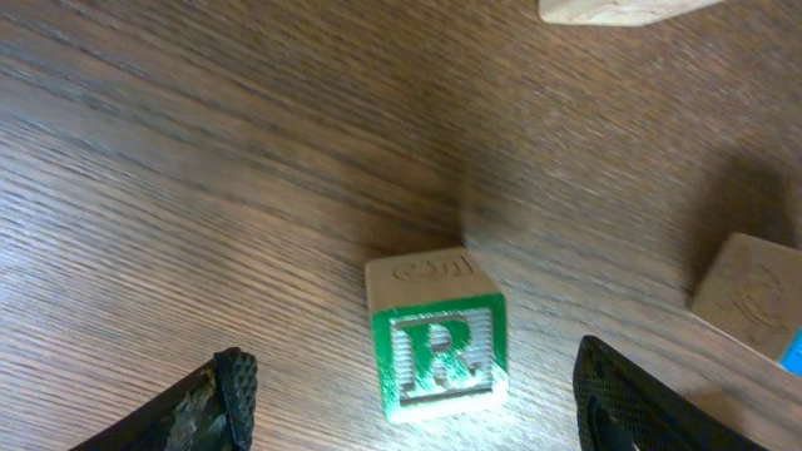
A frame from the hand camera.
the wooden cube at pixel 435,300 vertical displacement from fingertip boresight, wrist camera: 1.9cm up.
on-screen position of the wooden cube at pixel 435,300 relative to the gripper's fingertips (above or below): Above.
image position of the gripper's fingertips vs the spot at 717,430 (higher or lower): Higher.
